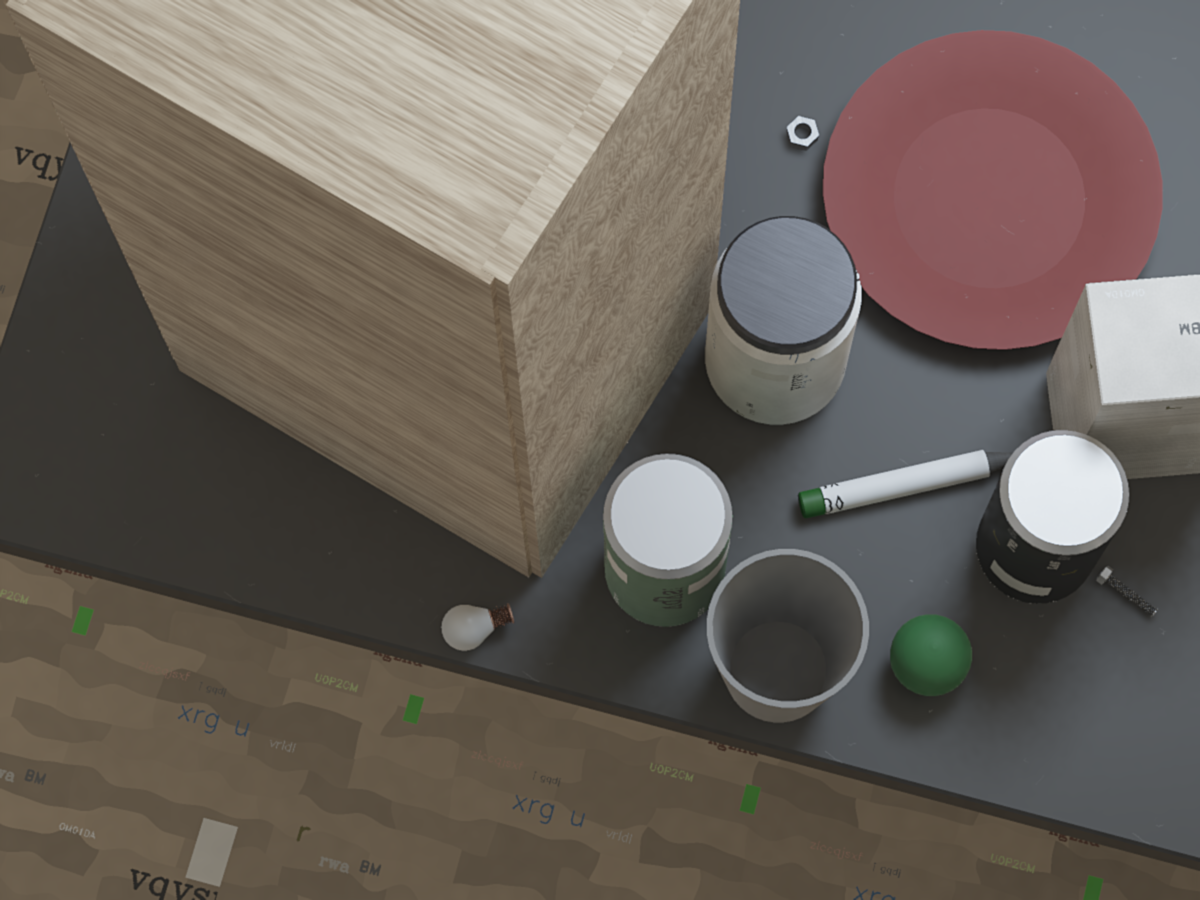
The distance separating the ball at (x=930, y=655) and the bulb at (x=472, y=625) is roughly 0.8 ft.
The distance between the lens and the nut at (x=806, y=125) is 5.8 ft.
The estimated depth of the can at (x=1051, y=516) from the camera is 5.1 ft.
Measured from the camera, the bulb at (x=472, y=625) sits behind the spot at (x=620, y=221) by 1.0 ft.
